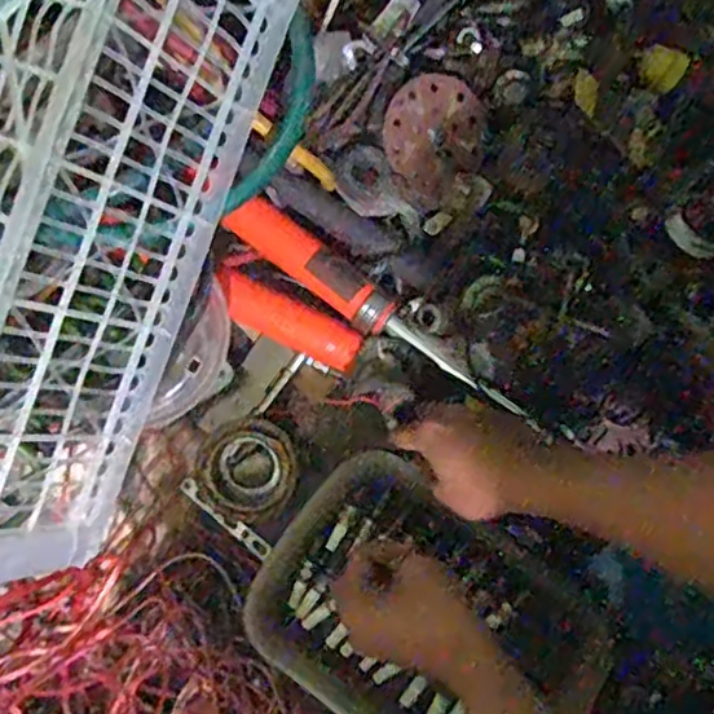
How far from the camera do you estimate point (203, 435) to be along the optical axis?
632mm

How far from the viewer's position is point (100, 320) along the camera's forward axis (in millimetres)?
444

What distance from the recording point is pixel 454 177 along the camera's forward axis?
590 millimetres

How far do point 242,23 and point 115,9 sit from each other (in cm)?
9.9

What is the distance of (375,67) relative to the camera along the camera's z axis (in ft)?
1.969

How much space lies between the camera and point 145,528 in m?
0.614

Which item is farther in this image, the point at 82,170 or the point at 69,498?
the point at 69,498

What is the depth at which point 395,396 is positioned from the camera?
0.603 metres

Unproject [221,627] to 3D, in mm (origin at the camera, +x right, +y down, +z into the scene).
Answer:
(-104, 208, 577)

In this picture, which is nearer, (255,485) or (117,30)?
(117,30)

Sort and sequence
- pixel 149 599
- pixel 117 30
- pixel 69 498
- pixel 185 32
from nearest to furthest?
pixel 117 30 < pixel 185 32 < pixel 69 498 < pixel 149 599

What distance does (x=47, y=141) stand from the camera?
384mm

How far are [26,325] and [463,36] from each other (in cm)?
40.8

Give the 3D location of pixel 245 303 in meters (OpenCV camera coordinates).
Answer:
(-0.092, -0.044, 0.620)

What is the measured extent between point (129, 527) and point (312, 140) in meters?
0.347

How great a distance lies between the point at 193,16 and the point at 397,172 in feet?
0.699

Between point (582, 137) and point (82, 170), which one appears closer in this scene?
point (82, 170)

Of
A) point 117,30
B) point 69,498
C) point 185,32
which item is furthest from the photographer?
point 69,498

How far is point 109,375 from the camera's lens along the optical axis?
0.468 metres

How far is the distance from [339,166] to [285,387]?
0.608 feet

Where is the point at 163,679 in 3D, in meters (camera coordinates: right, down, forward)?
(-0.141, 0.236, 0.549)

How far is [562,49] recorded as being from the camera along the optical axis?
60.0cm

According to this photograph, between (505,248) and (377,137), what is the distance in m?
0.134
